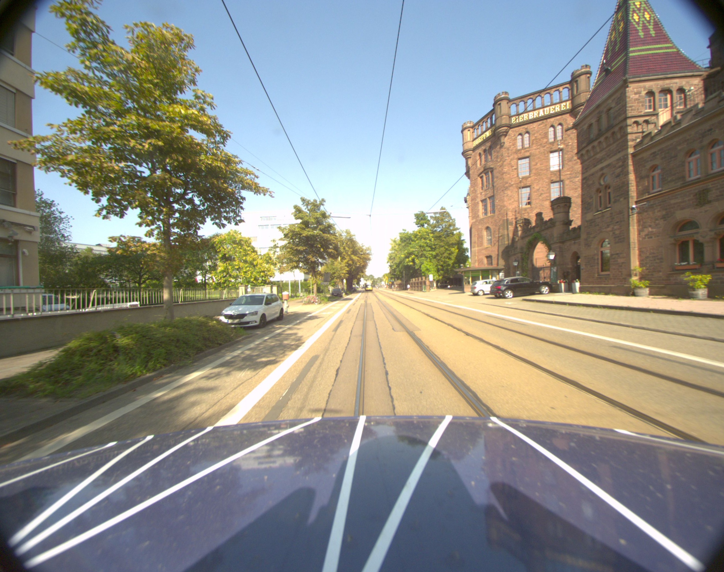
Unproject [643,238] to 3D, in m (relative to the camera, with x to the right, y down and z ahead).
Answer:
(14.99, -2.69, 13.59)

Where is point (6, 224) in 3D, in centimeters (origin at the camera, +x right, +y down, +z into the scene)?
(-1786, -323, 1274)

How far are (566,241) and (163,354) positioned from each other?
24872 mm

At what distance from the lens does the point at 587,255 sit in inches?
670

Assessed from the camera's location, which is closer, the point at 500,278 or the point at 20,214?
the point at 20,214

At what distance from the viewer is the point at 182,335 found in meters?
6.32

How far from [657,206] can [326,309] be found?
1993cm

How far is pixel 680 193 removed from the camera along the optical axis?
1193 centimetres

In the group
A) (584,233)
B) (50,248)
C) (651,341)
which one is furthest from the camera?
(50,248)

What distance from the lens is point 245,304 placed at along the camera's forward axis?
12223 millimetres

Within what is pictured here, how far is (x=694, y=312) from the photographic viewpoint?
9.11m

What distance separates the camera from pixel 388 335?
8.40 metres

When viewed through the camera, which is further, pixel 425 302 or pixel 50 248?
pixel 50 248

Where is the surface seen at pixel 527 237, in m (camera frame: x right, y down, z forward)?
(16.51, -5.12, 25.56)

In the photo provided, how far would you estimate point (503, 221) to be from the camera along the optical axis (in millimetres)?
30605

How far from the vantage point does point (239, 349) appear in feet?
25.2

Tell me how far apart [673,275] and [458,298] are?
14849 mm

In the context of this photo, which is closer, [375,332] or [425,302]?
[375,332]

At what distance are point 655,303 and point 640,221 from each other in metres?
5.08

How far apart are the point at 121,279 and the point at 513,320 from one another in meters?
35.3

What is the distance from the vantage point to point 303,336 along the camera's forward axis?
29.2 feet

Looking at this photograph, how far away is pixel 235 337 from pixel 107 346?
12.2ft

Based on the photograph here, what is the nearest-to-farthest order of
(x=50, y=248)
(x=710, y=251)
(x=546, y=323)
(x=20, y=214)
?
1. (x=546, y=323)
2. (x=710, y=251)
3. (x=20, y=214)
4. (x=50, y=248)
